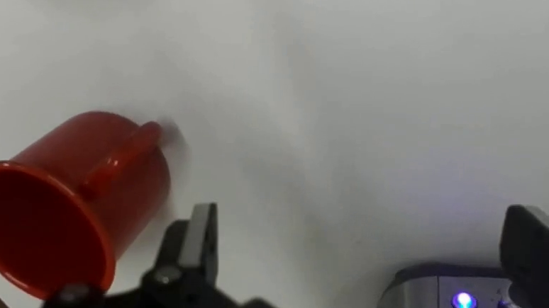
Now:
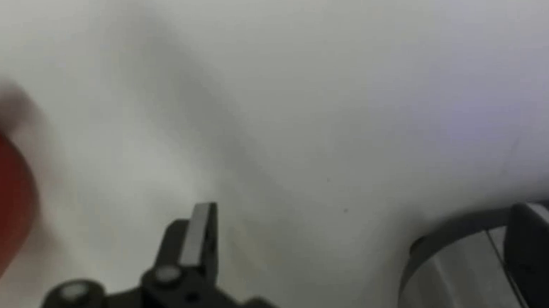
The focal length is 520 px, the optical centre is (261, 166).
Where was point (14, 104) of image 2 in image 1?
[169, 133]
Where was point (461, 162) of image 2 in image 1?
[435, 230]
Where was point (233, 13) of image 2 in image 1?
[310, 114]
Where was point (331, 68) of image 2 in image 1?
[363, 157]
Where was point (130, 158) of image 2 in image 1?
[231, 179]
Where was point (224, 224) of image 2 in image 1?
[279, 231]
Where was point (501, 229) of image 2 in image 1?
[449, 277]
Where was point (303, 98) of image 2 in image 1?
[343, 170]
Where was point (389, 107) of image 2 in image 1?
[395, 188]
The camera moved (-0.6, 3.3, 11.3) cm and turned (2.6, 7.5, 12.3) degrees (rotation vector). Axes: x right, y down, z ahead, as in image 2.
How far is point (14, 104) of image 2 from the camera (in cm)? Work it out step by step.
Match in image 1: (169, 133)
Lens distortion: small
With the camera's turn undone = (169, 133) rotated by (-2.6, -7.5, -12.3) degrees = (95, 184)
Disparity in x = 95 - 14 = 81 px
Pixels from centre = 95 - 261 = -166 px
Depth = (focal length * move right - pixels from centre * move ahead) / disparity = (520 * (-0.6) - (-166) * 11.3) / 81 = (-312 - (-1875.8)) / 81 = 1563.8 / 81 = 19.3 cm
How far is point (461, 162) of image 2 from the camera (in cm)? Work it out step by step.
Match in image 1: (435, 230)
Lens distortion: small
With the camera's turn undone = (435, 230) rotated by (-2.6, -7.5, -12.3) degrees = (375, 221)
Disparity in x = 375 - 461 = -86 px
Pixels from centre = 375 - 261 = 114 px
Depth = (focal length * move right - pixels from centre * move ahead) / disparity = (520 * (-0.6) - 114 * 11.3) / (-86) = (-312 - 1288.2) / (-86) = -1600.2 / (-86) = 18.6 cm
